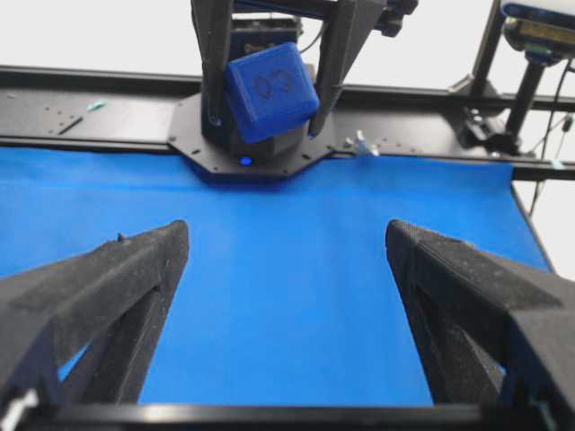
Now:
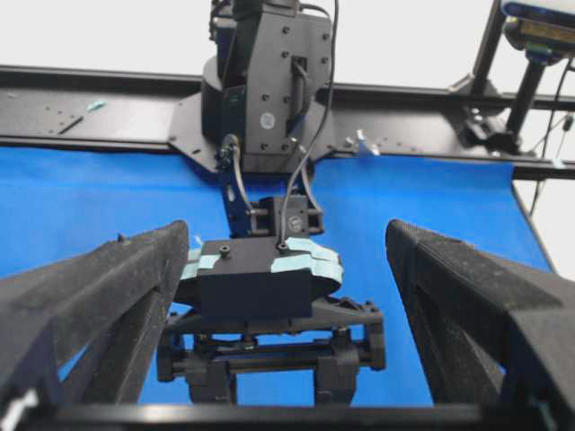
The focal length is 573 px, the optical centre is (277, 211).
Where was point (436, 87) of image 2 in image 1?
[436, 88]
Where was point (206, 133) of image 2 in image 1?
[205, 133]
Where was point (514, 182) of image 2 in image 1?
[513, 183]
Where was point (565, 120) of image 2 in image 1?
[565, 121]
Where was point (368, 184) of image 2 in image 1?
[368, 185]
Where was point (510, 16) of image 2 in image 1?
[510, 17]
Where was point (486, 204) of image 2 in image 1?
[485, 204]
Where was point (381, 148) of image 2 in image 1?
[381, 149]
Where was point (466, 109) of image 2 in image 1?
[466, 109]
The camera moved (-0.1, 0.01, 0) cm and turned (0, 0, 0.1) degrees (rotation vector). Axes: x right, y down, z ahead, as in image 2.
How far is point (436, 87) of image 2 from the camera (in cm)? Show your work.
Match in image 1: (436, 88)
Lens distortion: small
Corrected for the turn = (436, 88) rotated by (0, 0, -0.1) degrees = (436, 88)
Disparity in y = 88 - 87 = 1 px, too small to triangulate
Estimated depth ≈ 79.3 cm
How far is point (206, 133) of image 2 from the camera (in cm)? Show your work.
Match in image 1: (205, 133)
Lens distortion: small
Corrected for the turn = (205, 133) rotated by (0, 0, -0.1) degrees = (205, 133)
Disparity in x = 205 - 206 = -1 px, too small to triangulate
Estimated depth ≈ 65.0 cm
